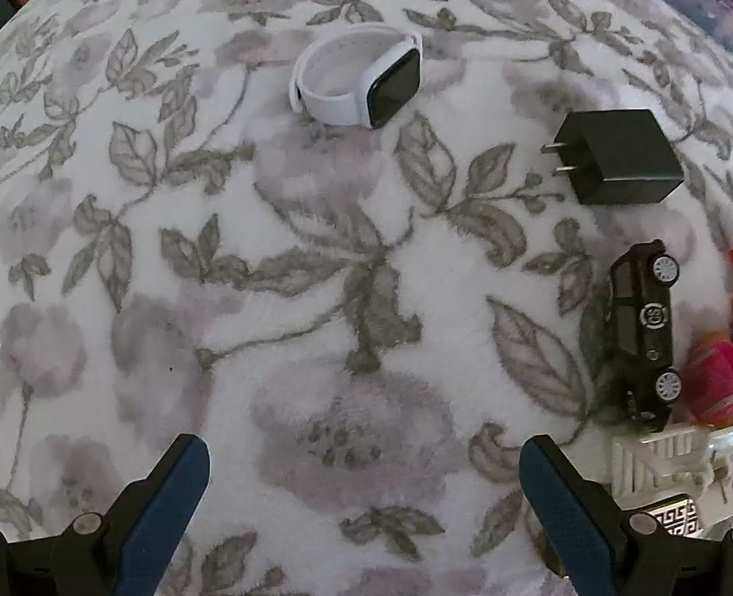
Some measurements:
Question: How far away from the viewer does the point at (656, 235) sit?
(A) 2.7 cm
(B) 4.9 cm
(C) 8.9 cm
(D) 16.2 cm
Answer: (D)

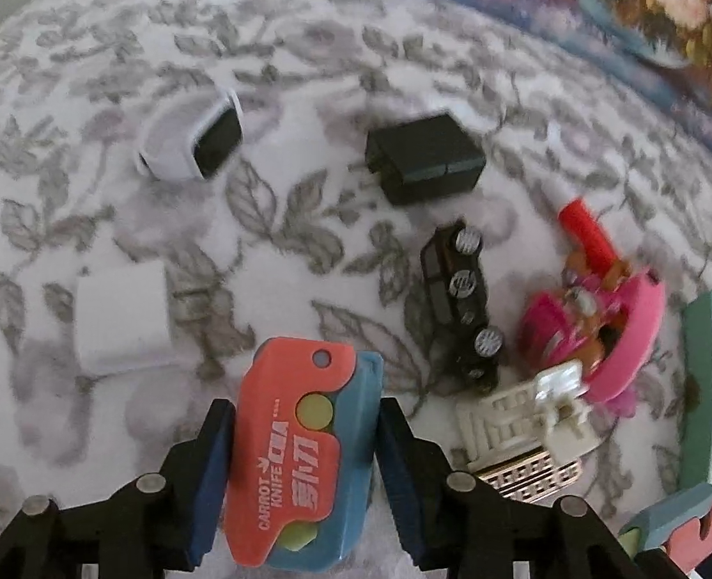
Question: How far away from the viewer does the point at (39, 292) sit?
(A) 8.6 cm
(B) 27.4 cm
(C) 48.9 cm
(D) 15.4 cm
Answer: (D)

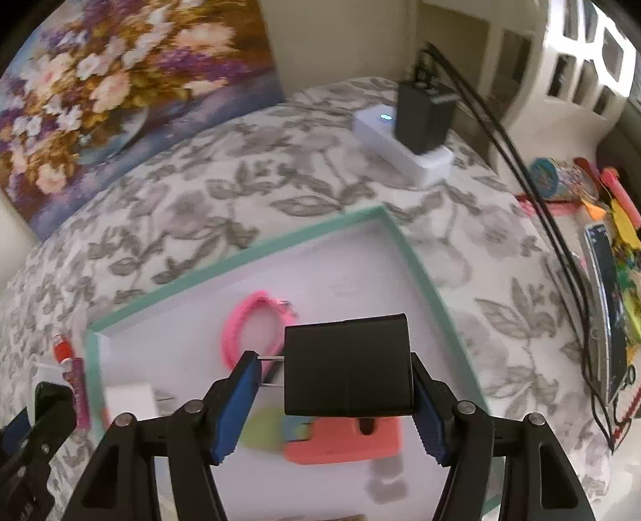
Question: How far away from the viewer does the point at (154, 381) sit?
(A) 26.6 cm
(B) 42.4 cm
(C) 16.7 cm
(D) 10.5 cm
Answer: (C)

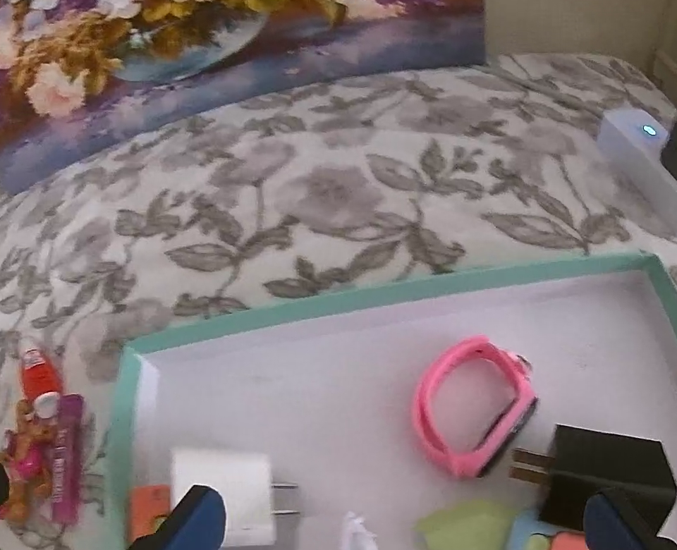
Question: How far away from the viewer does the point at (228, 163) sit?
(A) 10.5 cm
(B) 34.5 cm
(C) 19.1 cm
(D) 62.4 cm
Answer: (B)

